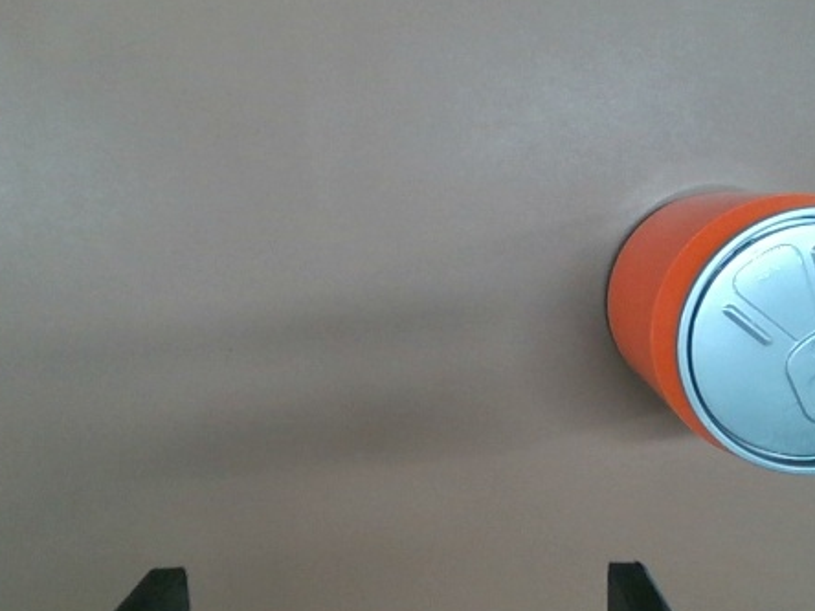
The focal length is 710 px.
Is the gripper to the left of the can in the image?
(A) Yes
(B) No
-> A
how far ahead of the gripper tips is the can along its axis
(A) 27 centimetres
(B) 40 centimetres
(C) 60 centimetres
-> A
